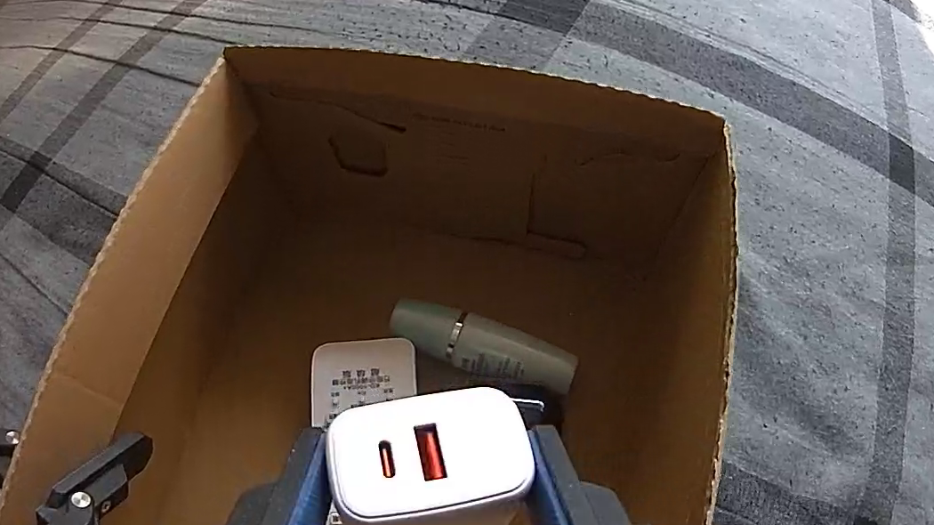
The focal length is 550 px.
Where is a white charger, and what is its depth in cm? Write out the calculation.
Pixel: (437, 471)
Opposite edges: (331, 492), (533, 456)
Apparent size = √((533 − 331)² + (492 − 456)²) = 205 px
Actual size ≈ 4.2 cm
Distance = focal length × actual size / apparent size = 550 × 4.2 / 205 = 11.3 cm
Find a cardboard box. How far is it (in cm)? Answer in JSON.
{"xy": [313, 190], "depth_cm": 29.0}
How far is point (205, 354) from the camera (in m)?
0.256
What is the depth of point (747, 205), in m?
0.286
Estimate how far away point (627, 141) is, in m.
0.201
